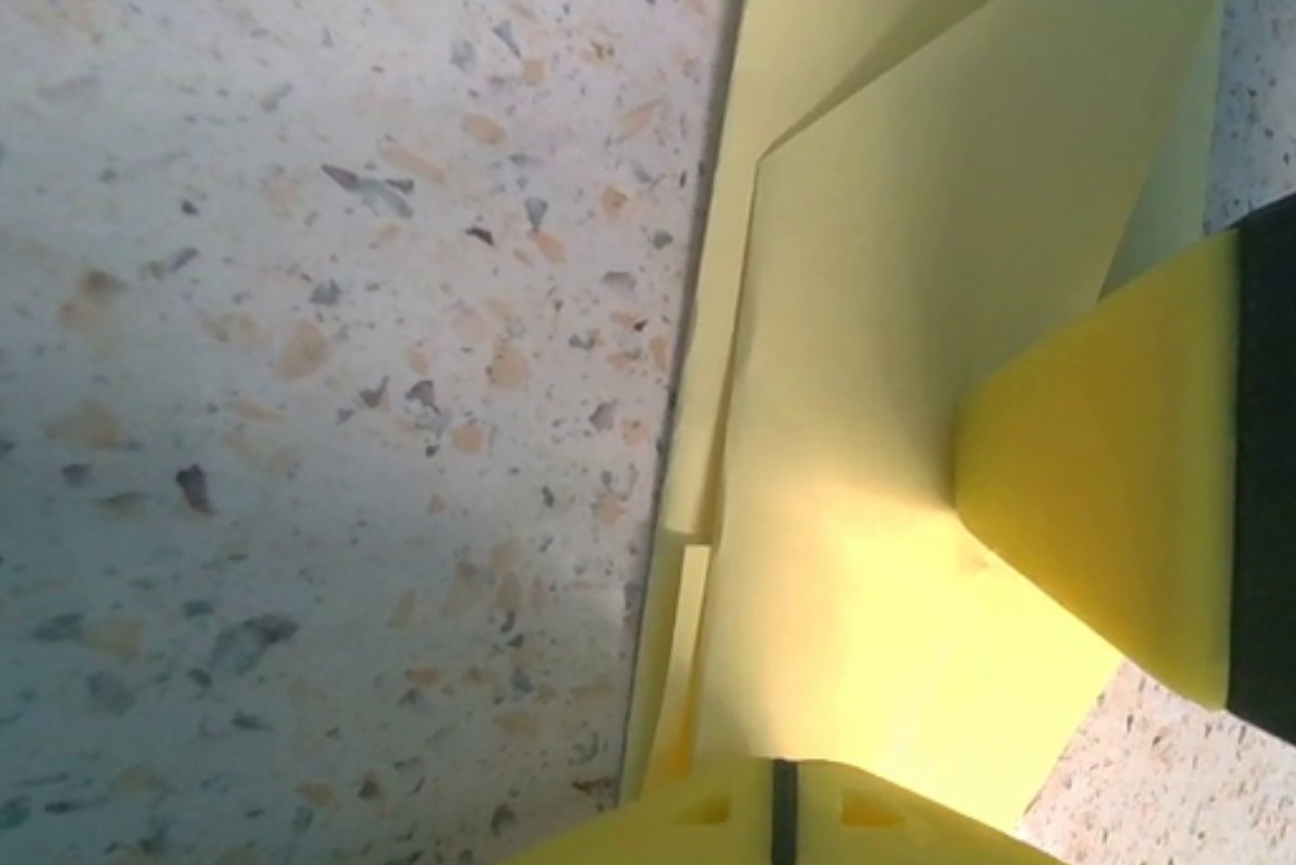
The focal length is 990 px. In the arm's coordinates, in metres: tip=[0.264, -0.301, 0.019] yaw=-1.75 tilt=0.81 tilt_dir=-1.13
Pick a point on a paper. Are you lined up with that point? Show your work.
Paper: pixel (979, 31)
Spot straight below the gripper: (725, 783)
Error right in the picture ≈ 0.035 m
Error up in the picture ≈ 0.084 m
Picture right, in the arm's axes = (cos(yaw), sin(yaw)) = (cos(-1.75), sin(-1.75)) = (-0.178, -0.984)
Picture up, in the arm's axes = (-sin(yaw), cos(yaw)) = (0.984, -0.178)
Move = error right × picture right + error up × picture up = 0.035 × (-0.178, -0.984) + 0.084 × (0.984, -0.178) = (0.076, -0.049) m
New position = tip + move = (0.264, -0.301) + (0.076, -0.049) = (0.340, -0.350) m
Length of the move = √(0.076² + (-0.049)²) = 0.090 m
Lined up (within 0.02 m)? 0.090 ≥ 0.02, so no
